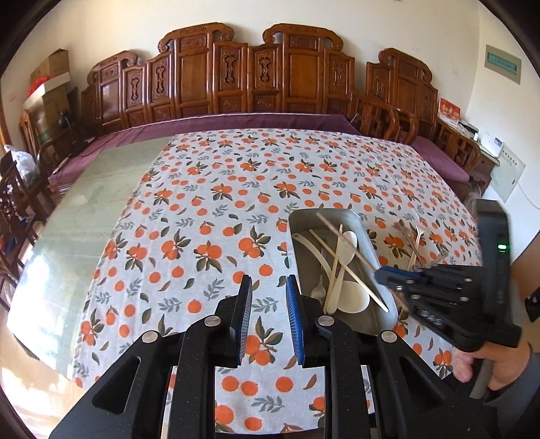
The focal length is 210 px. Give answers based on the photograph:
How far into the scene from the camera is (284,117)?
1.10 metres

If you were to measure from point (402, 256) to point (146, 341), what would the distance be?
0.40 metres

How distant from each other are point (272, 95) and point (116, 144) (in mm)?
1023

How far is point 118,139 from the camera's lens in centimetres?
98.8

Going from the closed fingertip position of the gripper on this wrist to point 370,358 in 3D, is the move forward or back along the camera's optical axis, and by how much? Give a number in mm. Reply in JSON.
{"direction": "back", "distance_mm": 65}

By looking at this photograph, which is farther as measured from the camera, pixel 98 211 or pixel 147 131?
pixel 147 131

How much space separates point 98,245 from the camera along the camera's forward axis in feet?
1.06

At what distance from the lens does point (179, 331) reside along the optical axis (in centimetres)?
24.0

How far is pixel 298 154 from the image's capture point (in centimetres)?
55.7

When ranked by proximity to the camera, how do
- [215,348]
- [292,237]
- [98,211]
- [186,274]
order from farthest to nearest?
[98,211] > [292,237] > [186,274] > [215,348]

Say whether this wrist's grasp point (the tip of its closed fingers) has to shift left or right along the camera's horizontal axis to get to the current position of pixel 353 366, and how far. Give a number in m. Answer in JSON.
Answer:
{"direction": "right", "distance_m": 0.029}

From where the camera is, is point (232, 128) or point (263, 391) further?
point (232, 128)

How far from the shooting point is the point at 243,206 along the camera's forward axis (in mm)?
405

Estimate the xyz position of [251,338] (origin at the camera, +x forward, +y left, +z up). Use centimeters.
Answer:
(24.2, 2.3, -14.1)

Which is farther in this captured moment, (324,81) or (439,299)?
(324,81)

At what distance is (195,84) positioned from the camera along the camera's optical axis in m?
1.04

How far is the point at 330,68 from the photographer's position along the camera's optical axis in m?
1.00

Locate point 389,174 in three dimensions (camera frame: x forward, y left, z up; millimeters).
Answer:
(527, -357, 165)

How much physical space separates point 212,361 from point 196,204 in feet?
1.25

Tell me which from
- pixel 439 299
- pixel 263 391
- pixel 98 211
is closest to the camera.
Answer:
pixel 439 299

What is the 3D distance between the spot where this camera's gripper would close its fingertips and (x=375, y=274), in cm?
14.8

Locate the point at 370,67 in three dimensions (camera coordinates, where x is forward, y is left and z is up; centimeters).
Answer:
(97.5, -69.1, 111.5)

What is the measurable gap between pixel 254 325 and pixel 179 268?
0.15 meters

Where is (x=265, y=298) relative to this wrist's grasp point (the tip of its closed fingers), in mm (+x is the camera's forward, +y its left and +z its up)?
(151, 5, -62)

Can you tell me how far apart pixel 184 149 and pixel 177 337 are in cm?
63.0

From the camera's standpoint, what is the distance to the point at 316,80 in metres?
1.06

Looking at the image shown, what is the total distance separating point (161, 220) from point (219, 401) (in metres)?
0.34
